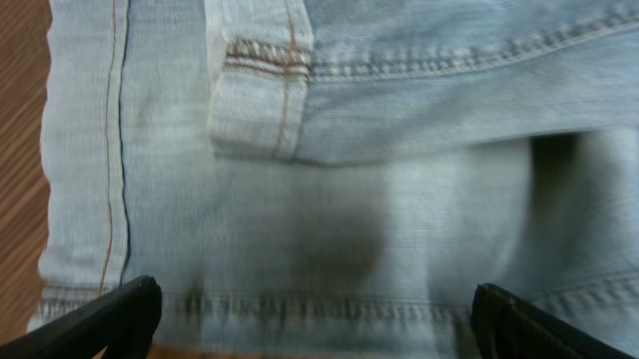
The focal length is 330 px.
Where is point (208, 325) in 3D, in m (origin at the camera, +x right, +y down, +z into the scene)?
(-0.047, 0.062, 0.138)

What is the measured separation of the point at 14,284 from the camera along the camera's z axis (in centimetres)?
14.6

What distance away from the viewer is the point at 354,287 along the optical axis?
0.447ft

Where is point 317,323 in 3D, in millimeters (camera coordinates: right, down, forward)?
(-1, 60, 135)

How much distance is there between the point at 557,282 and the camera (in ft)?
0.407

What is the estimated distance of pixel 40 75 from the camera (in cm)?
15.6

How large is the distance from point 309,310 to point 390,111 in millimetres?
91

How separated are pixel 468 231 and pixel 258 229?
90 millimetres

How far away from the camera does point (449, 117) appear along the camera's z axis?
141 mm

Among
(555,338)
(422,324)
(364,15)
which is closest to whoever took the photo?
(555,338)

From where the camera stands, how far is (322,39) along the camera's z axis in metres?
0.150

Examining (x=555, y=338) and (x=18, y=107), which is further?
(x=18, y=107)

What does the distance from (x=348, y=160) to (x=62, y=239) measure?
13.5 centimetres

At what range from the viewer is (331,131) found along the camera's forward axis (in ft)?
0.465

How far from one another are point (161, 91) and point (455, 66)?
0.135m

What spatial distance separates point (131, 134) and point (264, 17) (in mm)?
83

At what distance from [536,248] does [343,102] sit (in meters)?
0.100

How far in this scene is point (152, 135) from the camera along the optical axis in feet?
0.498

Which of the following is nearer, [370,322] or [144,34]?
[370,322]

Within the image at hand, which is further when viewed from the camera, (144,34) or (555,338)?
(144,34)

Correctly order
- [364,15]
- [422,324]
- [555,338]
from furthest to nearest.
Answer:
1. [364,15]
2. [422,324]
3. [555,338]

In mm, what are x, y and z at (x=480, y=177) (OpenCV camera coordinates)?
(70, -1, 142)

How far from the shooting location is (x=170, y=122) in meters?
0.152
